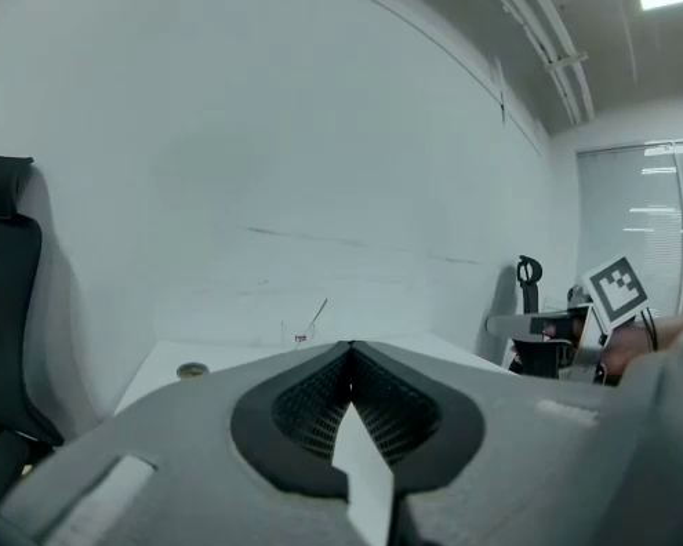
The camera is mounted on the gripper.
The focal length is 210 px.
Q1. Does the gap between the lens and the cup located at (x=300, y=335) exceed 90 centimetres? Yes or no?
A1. no

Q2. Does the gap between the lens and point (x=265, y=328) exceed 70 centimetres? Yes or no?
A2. no

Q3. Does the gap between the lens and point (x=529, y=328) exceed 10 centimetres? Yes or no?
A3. yes

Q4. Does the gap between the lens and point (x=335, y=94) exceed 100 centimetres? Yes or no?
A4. no

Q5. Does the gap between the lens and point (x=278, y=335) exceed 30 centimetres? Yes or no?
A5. yes

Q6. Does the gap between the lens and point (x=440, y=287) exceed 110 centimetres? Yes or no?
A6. no

